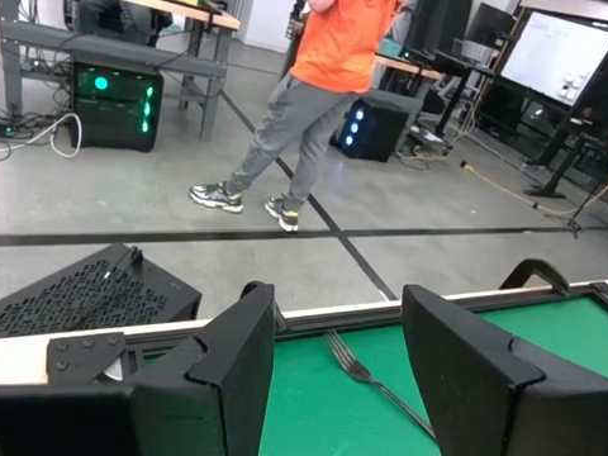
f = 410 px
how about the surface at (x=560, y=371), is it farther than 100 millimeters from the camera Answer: Nope.
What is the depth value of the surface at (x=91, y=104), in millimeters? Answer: Its depth is about 2286 millimeters.
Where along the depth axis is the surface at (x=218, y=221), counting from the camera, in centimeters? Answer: 214.9 centimeters, roughly.
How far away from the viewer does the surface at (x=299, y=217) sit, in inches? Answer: Estimated at 95.9 inches.
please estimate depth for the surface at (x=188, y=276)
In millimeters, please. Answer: 1728 millimeters.
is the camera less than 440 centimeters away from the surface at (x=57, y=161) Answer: Yep.
